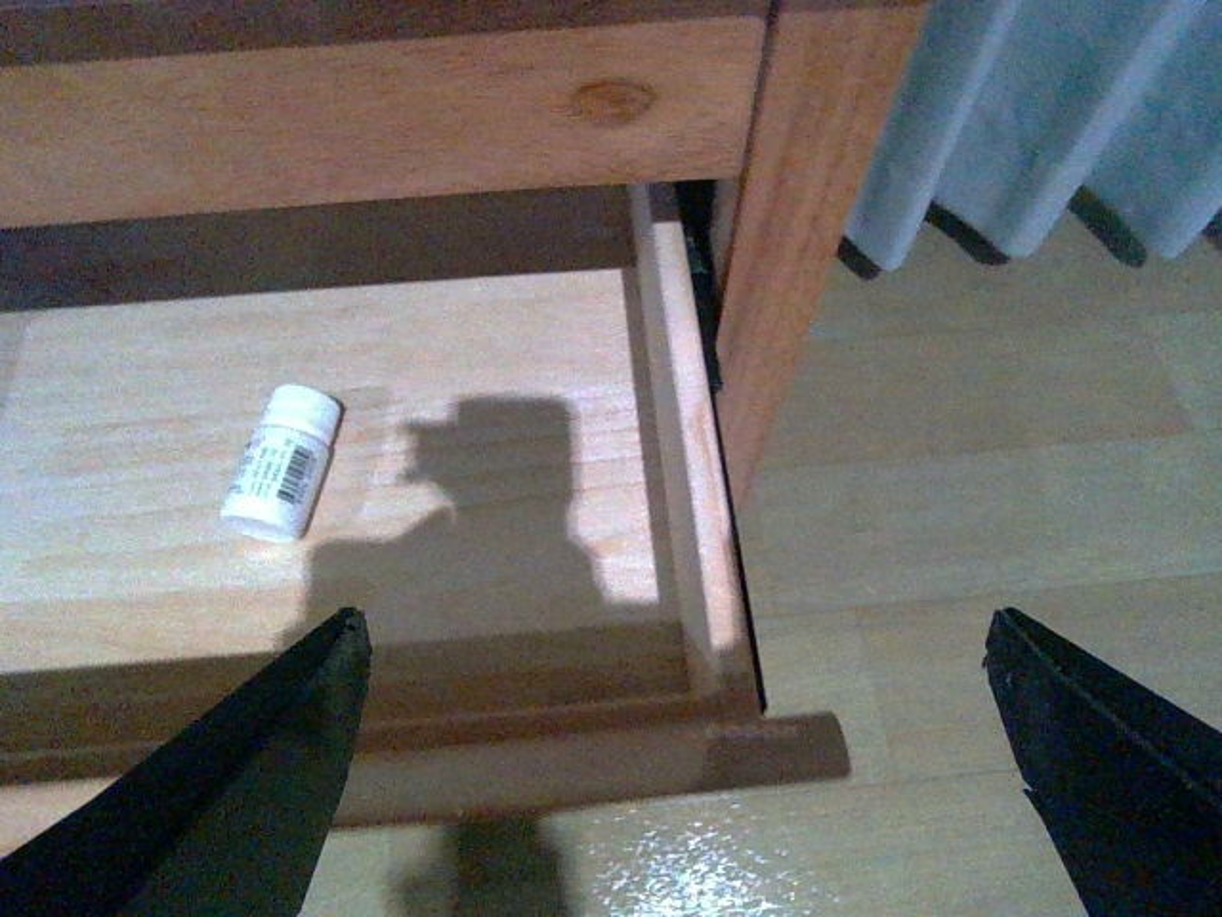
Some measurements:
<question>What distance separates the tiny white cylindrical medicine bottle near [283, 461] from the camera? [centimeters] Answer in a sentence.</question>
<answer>In camera coordinates, the tiny white cylindrical medicine bottle near [283, 461] has a depth of 28.3 cm.</answer>
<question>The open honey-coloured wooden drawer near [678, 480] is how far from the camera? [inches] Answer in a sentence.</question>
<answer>The open honey-coloured wooden drawer near [678, 480] appears at a camera distance of 9.8 in.</answer>
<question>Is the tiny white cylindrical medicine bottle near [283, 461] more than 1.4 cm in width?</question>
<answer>yes</answer>
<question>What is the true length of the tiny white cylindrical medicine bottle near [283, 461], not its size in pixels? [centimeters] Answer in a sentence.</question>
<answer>The real-world length of the tiny white cylindrical medicine bottle near [283, 461] comes to approximately 6.1 cm.</answer>
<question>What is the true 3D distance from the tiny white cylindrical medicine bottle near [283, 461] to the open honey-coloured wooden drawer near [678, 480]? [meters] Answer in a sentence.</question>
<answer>In the real scene, the tiny white cylindrical medicine bottle near [283, 461] and the open honey-coloured wooden drawer near [678, 480] are separated by 0.148 m, point to point.</answer>
